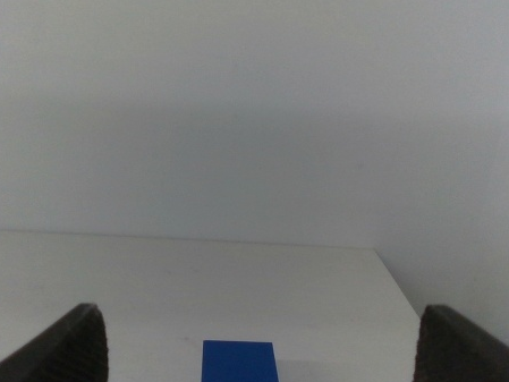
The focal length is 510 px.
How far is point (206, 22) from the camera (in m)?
0.59
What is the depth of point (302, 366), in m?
0.43
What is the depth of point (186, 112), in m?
0.62
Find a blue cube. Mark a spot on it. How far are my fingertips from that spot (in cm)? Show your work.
Where the fingertips would meet: at (266, 337), depth ~ 11.9 cm
Blue cube: at (238, 372), depth ~ 33.9 cm
Ahead = object depth - fingertip depth = 33.9 - 11.9 = 22.0 cm
Right of the fingertips ~ -0.6 cm
Down from the fingertips ~ 8.1 cm
Distance = sqrt(ahead**2 + right**2 + down**2) = sqrt(22.0**2 + (-0.6)**2 + 8.1**2) = 23.5 cm
